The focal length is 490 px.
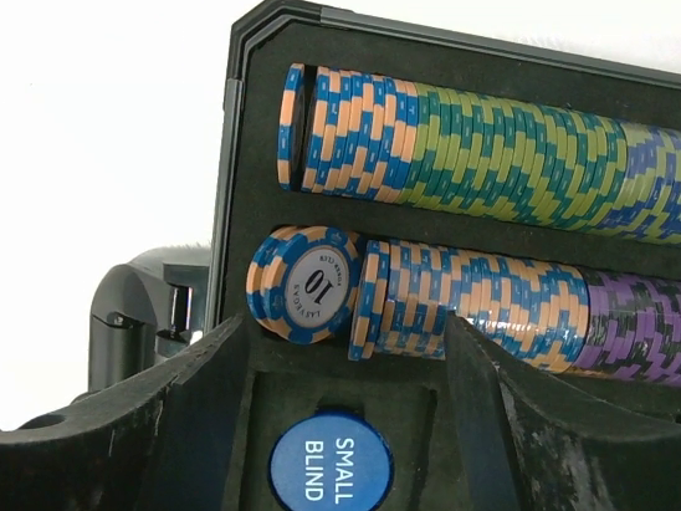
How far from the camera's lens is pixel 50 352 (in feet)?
0.73

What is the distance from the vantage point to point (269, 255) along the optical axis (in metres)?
0.16

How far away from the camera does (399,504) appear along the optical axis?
0.638ft

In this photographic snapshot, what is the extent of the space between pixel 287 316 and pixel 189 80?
11.3 cm

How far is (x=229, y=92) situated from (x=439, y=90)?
0.07 metres

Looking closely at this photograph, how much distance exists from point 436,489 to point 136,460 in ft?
0.45

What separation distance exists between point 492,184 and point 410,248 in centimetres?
3.3

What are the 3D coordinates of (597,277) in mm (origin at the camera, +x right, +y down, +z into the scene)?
(88, 8, 161)

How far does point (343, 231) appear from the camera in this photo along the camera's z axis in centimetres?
16.1

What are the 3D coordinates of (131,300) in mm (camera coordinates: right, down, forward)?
(-79, 17, 189)

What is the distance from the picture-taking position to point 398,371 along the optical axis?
17.3cm

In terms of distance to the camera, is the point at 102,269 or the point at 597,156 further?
the point at 102,269

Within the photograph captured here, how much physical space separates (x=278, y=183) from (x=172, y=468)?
0.312ft

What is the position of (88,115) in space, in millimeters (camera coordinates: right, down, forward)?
(-103, -58, 205)

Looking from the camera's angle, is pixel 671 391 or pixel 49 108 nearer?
pixel 671 391

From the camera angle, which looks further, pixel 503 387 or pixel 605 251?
pixel 605 251

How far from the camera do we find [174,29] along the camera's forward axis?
0.656 feet

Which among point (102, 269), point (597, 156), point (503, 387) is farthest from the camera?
point (102, 269)

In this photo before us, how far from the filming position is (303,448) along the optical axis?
0.19 metres

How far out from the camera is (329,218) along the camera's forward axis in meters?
0.16

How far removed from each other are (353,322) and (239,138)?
0.07 meters

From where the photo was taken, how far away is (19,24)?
0.20 m

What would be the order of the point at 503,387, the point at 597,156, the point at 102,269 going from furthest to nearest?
1. the point at 102,269
2. the point at 597,156
3. the point at 503,387
